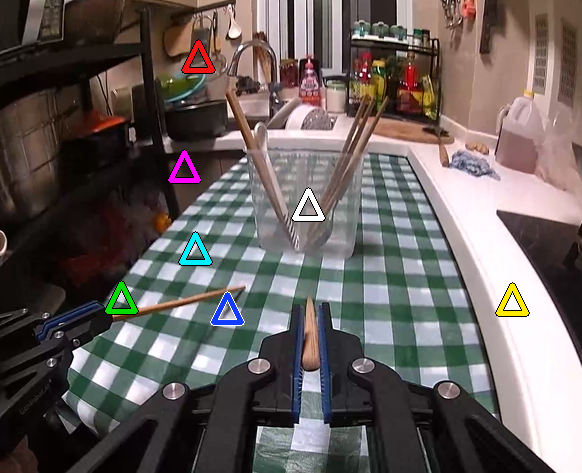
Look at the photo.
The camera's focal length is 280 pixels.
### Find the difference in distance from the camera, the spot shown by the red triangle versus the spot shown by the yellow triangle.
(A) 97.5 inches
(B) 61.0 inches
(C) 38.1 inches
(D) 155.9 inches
(C)

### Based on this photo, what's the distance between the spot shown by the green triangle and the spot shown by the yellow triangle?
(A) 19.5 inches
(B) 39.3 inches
(A)

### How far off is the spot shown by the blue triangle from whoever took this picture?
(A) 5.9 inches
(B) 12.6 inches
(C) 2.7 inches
(B)

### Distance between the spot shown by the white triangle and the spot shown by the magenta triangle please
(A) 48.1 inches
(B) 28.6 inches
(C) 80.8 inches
(B)

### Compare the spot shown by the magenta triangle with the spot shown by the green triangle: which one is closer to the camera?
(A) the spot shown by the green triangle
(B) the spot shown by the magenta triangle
(A)

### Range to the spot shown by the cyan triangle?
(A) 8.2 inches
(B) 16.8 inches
(B)

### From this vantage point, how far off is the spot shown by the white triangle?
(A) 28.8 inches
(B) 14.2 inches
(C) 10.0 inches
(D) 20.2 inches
(B)

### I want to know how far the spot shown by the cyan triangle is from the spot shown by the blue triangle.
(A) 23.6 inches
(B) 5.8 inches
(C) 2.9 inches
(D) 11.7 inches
(B)

